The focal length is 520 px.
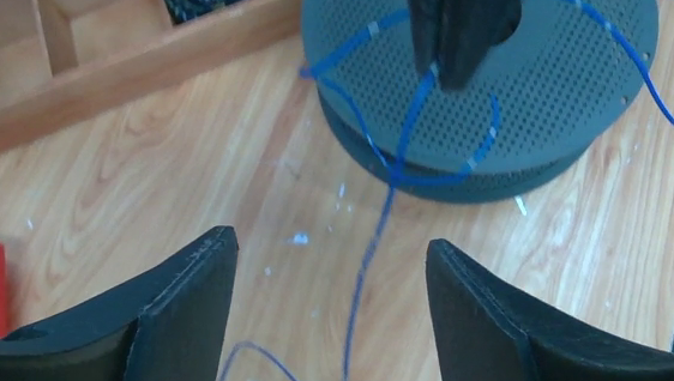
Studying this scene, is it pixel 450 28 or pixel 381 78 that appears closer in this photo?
pixel 450 28

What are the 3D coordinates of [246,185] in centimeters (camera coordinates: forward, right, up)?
(35.0, -6.1, 0.4)

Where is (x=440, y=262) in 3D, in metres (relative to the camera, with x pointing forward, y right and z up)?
(0.124, 0.025, -0.017)

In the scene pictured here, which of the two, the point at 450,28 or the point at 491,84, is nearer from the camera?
the point at 450,28

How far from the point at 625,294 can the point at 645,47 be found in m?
0.141

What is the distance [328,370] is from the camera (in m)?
0.311

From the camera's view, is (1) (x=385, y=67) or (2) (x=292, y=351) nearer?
(1) (x=385, y=67)

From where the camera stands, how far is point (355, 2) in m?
0.303

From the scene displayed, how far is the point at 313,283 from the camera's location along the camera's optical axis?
32.6 cm

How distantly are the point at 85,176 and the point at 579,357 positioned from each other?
366 millimetres

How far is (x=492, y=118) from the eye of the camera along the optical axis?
0.900ft

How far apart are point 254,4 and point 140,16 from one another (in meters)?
0.115

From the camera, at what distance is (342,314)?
0.319 m

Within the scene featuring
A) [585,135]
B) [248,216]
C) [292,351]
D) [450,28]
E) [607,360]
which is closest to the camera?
[607,360]

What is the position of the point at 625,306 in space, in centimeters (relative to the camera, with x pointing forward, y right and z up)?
(30.4, 16.9, -6.8)

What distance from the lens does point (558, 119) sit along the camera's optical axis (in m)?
0.270

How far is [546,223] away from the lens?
0.322 m

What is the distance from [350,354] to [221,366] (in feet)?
0.263

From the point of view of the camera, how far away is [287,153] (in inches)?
13.89

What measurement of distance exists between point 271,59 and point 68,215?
0.589ft

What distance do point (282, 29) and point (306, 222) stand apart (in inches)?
5.48

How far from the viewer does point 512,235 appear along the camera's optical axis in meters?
0.322

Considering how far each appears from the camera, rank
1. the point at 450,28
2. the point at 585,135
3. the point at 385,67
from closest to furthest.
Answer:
the point at 450,28 < the point at 585,135 < the point at 385,67
